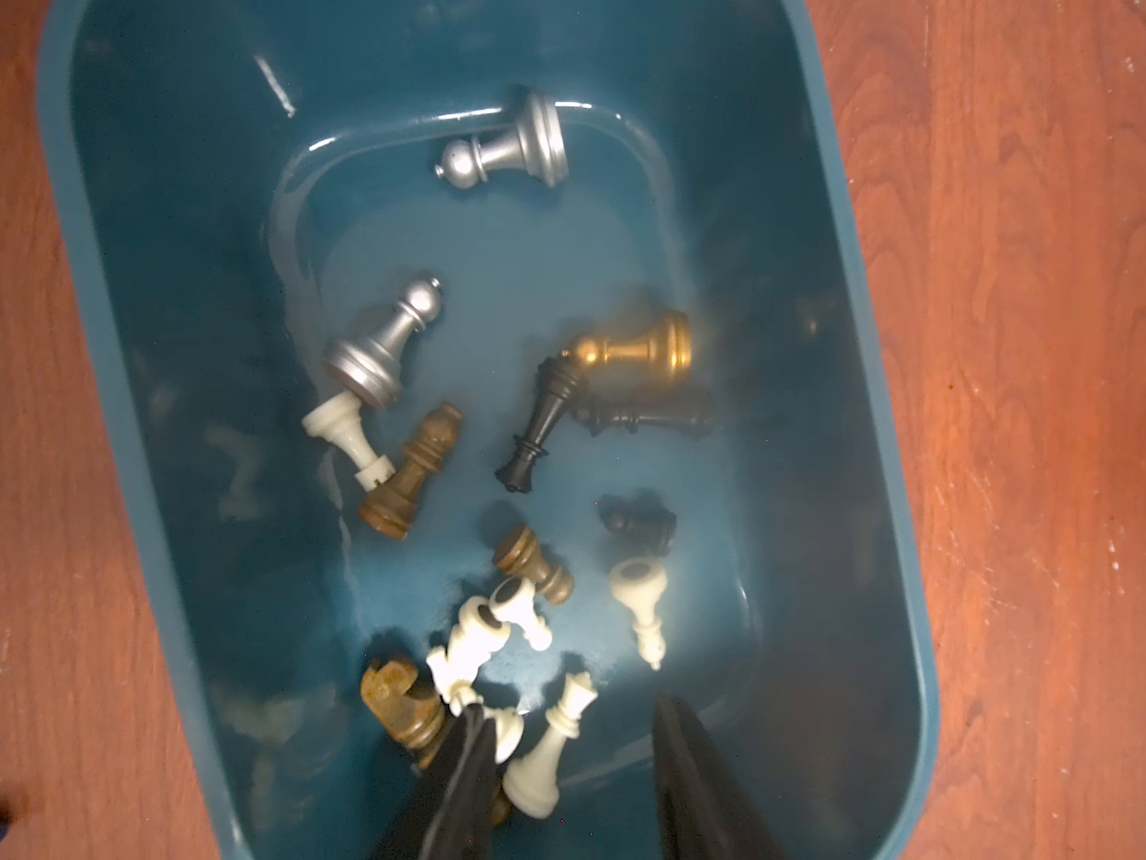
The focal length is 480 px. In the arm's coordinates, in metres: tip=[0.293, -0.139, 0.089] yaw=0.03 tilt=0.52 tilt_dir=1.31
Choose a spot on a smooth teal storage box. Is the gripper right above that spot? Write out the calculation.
Smooth teal storage box: at (863, 312)
Where the gripper would land: (548, 602)
Error right in the image ~ 0.071 m
Error up in the image ~ 0.080 m
Image right, in the arm's axes = (cos(yaw), sin(yaw)) = (cos(0.03), sin(0.03)) = (1.000, 0.030)
Image up, in the arm's axes = (-sin(yaw), cos(yaw)) = (-0.030, 1.000)
Move = error right * image right + error up * image up = 0.071 * (1.000, 0.030) + 0.080 * (-0.030, 1.000) = (0.069, 0.082) m
New position = tip + move = (0.293, -0.139) + (0.069, 0.082) = (0.362, -0.057) m
Length of the move = sqrt(0.069**2 + 0.082**2) = 0.107 m
Lined up (within 0.02 m)? 0.107 >= 0.02, so no
